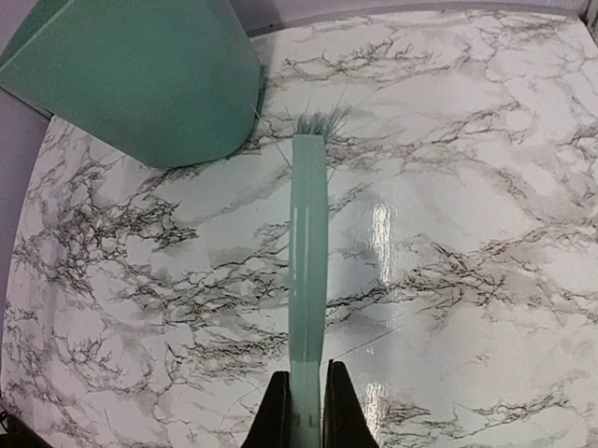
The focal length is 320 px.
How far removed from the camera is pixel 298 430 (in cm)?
6.8

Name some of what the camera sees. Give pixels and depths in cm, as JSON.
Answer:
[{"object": "bin", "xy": [140, 75], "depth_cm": 22.7}, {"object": "green hand brush", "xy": [307, 252], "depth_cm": 7.6}]

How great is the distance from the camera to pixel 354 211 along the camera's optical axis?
12.39 inches

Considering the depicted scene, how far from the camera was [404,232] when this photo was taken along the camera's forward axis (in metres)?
0.292

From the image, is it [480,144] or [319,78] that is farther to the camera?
[319,78]

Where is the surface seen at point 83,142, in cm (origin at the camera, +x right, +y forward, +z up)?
(-40.5, 52.7, 15.4)

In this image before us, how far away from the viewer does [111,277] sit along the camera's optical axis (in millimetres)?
397

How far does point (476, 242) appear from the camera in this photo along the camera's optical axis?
0.266 m

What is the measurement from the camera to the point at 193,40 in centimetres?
24.3

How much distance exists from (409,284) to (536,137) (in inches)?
8.48

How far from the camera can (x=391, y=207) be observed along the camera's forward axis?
303mm

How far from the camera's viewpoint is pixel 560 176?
0.251 m

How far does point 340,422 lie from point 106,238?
0.460 metres

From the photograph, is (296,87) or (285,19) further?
(285,19)

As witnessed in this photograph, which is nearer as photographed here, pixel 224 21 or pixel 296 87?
pixel 224 21

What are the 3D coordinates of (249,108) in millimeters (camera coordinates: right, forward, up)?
(-49, 363, 133)

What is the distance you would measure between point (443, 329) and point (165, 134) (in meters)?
0.330

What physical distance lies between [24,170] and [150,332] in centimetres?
63.5
